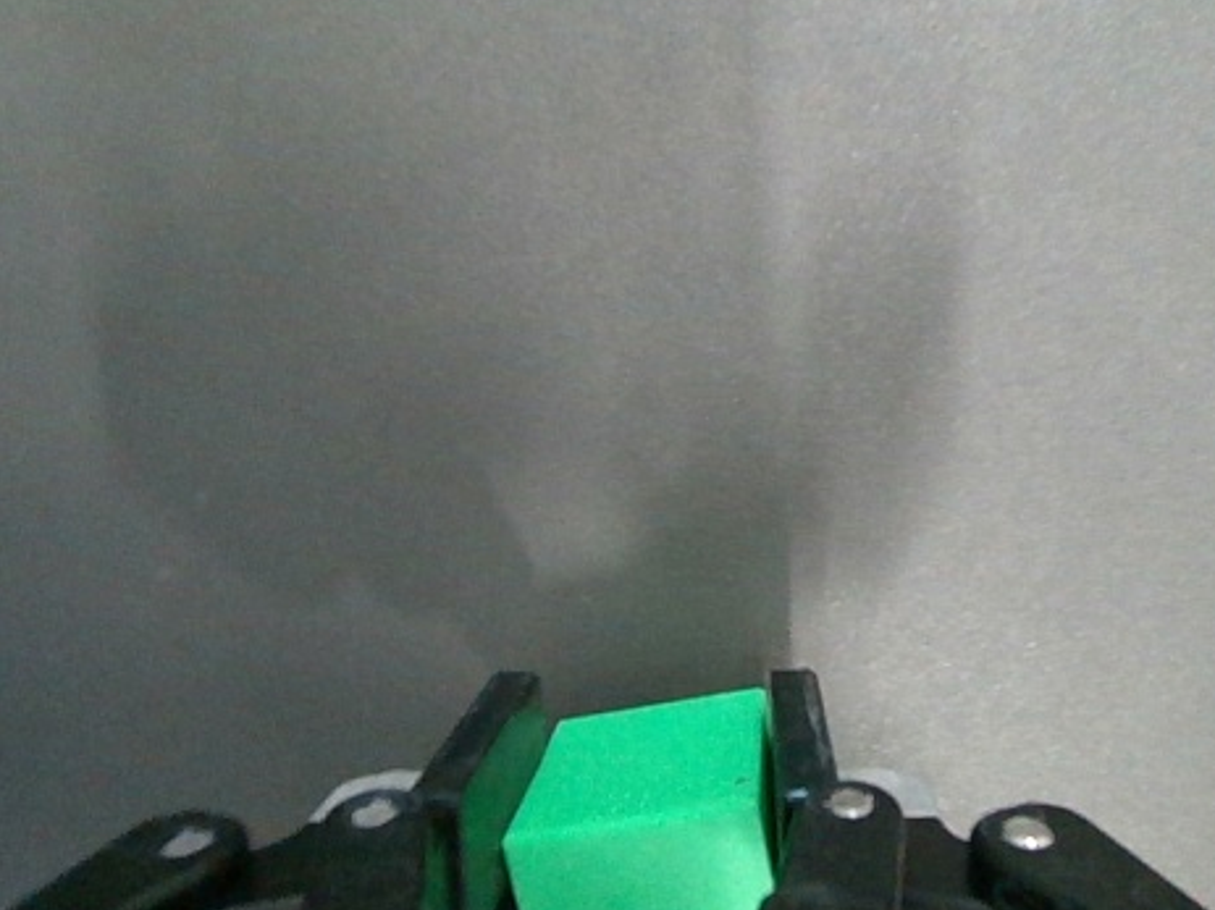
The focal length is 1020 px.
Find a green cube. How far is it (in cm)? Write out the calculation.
Location: (636, 843)
Edge pixels: (508, 858), (767, 846)
Size in the image = sqrt((767 - 508)**2 + (858 - 846)**2) = 259 px
Actual size ~ 3.4 cm
Distance from the camera = focal length * actual size / size in the image = 1020 * 3.4 / 259 = 13.4 cm
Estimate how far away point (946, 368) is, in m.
0.165
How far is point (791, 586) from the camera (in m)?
0.170
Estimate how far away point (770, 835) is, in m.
0.134
